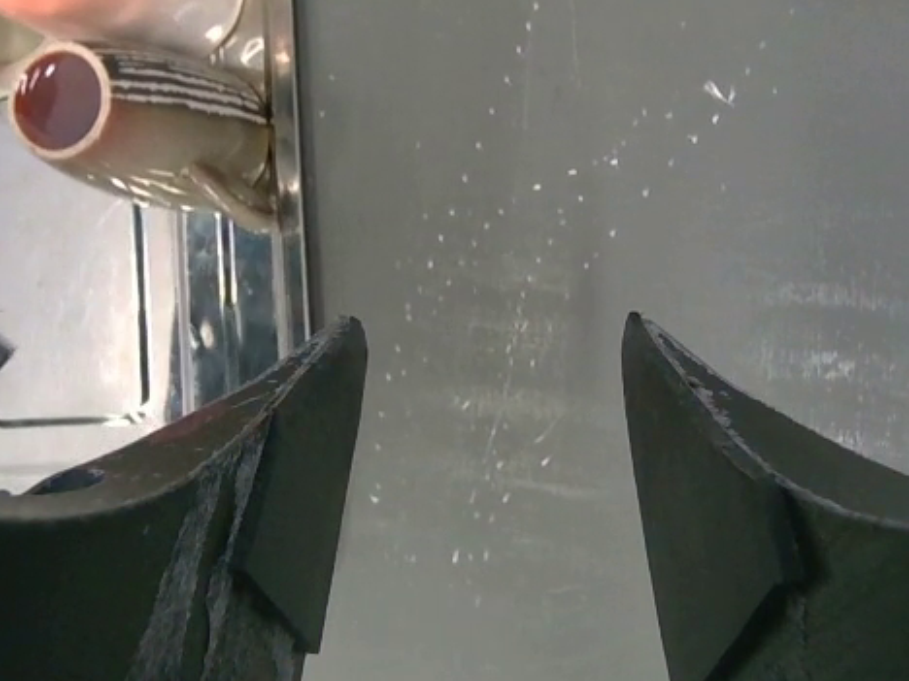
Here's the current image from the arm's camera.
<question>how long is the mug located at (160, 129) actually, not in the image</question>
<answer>0.099 m</answer>
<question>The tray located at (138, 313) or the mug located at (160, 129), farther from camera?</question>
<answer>the tray</answer>
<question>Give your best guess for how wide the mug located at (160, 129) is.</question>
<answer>0.057 m</answer>
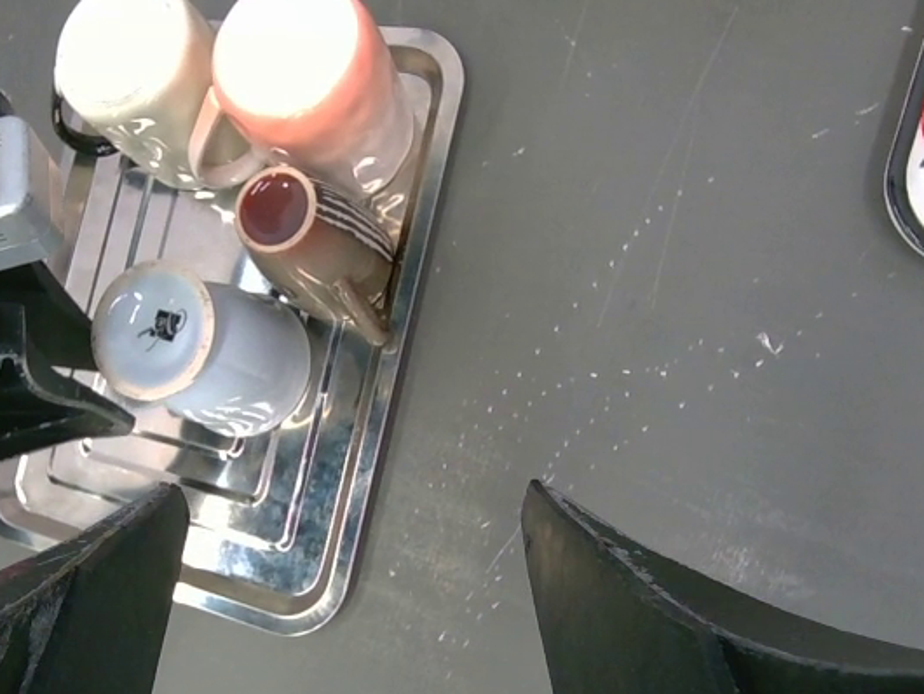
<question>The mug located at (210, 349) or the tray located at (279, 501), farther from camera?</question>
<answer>the tray</answer>
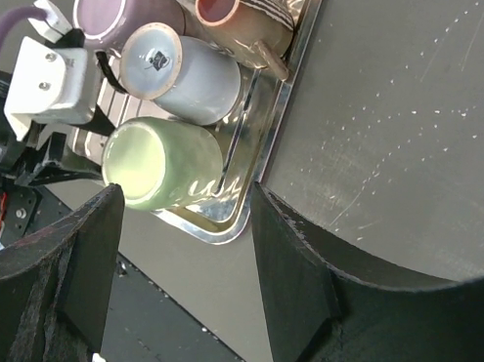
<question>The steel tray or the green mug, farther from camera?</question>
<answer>the steel tray</answer>
